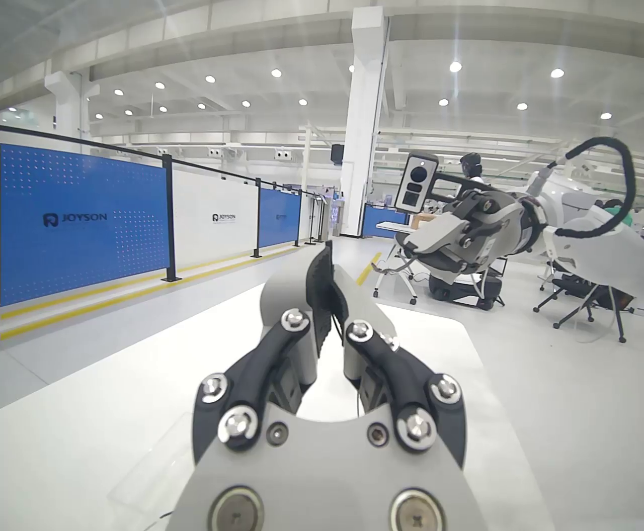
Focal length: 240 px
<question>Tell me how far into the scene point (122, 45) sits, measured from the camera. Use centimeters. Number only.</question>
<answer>376.7</answer>
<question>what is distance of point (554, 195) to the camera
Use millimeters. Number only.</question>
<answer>239</answer>
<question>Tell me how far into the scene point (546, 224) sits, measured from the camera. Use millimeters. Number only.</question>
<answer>219</answer>
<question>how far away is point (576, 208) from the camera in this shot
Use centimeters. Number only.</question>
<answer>23.6</answer>
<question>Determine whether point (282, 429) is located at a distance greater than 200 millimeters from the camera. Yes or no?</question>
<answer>No</answer>
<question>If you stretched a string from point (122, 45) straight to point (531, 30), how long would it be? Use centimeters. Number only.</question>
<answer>678.2</answer>
